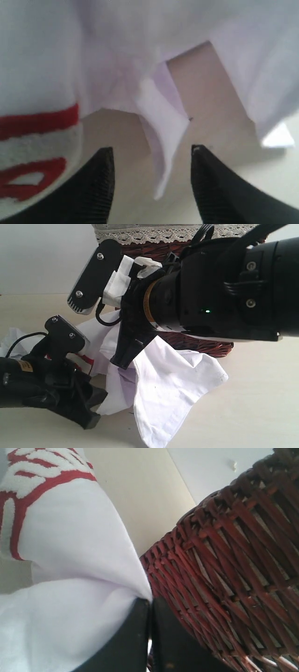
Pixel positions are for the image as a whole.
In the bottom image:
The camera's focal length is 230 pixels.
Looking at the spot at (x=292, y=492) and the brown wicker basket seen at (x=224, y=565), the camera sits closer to the spot at (x=292, y=492).
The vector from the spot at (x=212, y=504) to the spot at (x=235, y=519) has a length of 2.4 cm.
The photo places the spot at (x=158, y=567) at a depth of 21.8 cm.
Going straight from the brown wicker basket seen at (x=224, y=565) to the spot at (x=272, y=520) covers 4.6 cm.
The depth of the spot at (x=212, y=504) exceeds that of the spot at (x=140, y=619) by 7.5 cm.
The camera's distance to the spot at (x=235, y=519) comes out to 15.1 cm.
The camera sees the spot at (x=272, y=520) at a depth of 13.6 cm.
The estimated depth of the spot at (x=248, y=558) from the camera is 15.4 cm.
